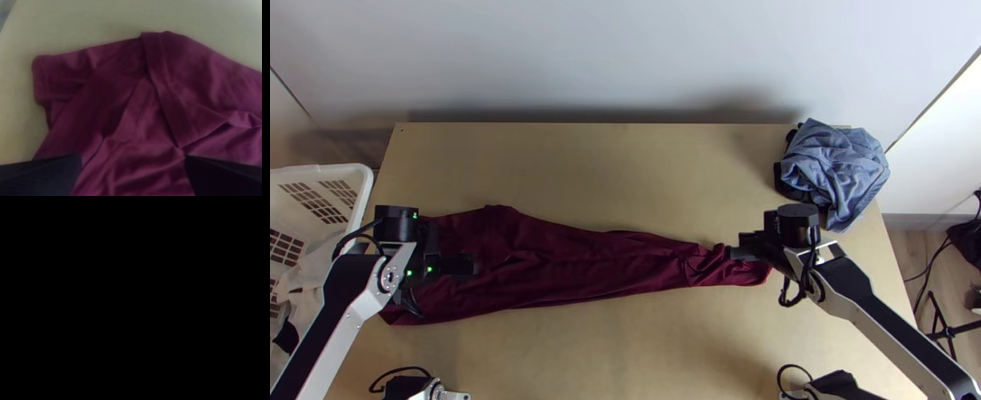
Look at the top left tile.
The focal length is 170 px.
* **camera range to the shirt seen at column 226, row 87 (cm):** 20
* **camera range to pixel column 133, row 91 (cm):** 20
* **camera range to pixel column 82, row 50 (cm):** 24
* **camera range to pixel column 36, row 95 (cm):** 22
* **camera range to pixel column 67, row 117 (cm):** 19
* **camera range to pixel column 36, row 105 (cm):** 22
